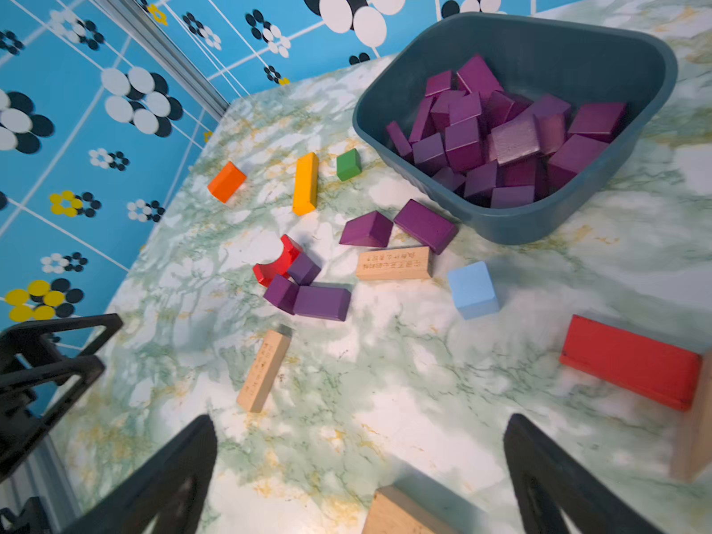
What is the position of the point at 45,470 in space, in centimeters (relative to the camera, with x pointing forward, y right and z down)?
(43.3, -45.2, 27.5)

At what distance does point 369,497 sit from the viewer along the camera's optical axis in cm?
22.6

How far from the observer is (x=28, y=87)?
48.3 cm

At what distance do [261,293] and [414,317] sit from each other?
197 millimetres

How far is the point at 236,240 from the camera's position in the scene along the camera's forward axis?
44.0 centimetres

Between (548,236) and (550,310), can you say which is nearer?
(550,310)

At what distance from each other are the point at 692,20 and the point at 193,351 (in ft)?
1.995

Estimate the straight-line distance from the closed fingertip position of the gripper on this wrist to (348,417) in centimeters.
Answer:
17.6

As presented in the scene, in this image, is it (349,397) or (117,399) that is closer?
(349,397)

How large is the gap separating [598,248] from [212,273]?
0.441 metres

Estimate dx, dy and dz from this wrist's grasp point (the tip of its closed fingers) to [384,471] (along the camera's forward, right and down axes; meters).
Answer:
(0.132, 0.022, 0.095)

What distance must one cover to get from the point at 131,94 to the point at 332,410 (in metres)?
0.706

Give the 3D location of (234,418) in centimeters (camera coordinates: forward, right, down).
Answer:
(31.0, -12.6, 14.7)

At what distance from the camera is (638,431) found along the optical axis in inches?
6.98

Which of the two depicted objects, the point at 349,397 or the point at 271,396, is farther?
the point at 271,396

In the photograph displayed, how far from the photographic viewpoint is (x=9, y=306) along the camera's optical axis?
0.506 meters

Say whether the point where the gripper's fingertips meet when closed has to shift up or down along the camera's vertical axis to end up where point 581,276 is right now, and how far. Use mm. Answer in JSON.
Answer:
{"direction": "up", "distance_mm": 43}

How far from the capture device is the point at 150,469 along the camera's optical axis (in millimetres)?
72

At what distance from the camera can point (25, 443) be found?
0.671ft

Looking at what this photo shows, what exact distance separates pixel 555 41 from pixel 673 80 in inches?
3.77

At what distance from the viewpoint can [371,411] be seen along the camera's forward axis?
0.251 m

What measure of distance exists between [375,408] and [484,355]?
0.096m

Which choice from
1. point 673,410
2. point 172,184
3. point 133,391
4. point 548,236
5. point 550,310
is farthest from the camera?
point 172,184

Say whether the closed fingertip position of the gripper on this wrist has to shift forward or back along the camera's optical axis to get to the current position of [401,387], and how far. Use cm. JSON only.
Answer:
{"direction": "forward", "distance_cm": 15.1}

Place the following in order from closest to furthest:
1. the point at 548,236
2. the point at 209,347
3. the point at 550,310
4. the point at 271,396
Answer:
the point at 550,310 < the point at 548,236 < the point at 271,396 < the point at 209,347

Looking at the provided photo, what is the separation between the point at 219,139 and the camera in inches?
24.82

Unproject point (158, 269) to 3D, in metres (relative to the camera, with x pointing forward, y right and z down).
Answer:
(0.516, -0.345, 0.003)
